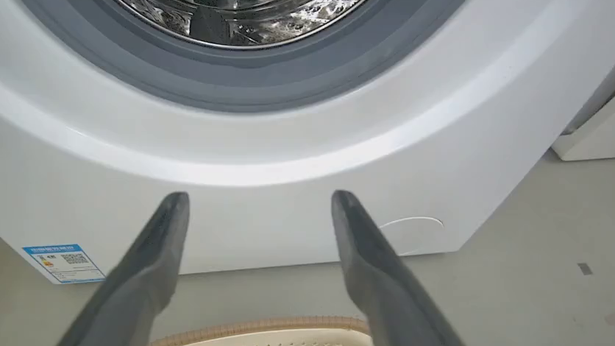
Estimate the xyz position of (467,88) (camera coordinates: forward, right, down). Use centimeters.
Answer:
(34.1, 14.1, -7.5)

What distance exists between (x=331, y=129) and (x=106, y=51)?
207 mm

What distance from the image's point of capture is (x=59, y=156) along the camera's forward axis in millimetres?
298

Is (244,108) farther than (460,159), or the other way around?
(460,159)

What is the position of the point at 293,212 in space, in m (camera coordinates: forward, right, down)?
(0.423, -0.019, 0.047)

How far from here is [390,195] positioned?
427mm

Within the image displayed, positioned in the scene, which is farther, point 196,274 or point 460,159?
point 196,274

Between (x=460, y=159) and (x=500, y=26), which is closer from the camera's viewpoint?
(x=500, y=26)

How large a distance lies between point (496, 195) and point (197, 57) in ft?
1.26

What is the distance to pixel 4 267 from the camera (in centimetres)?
52.0

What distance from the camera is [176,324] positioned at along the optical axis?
0.49 metres

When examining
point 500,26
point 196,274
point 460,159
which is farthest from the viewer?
point 196,274

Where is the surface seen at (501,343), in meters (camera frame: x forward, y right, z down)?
(0.528, 0.270, 0.240)

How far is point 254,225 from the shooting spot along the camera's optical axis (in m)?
0.43

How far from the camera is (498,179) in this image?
441 mm

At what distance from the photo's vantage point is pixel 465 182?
0.43 meters

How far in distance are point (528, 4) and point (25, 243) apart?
1.819 feet

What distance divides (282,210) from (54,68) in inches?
10.29

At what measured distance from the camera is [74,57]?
0.26m

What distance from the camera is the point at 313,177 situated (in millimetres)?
378

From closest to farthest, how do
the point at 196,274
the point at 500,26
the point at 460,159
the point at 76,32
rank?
the point at 76,32 → the point at 500,26 → the point at 460,159 → the point at 196,274

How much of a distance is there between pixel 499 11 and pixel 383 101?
11.0 centimetres

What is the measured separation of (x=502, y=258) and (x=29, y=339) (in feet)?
2.40
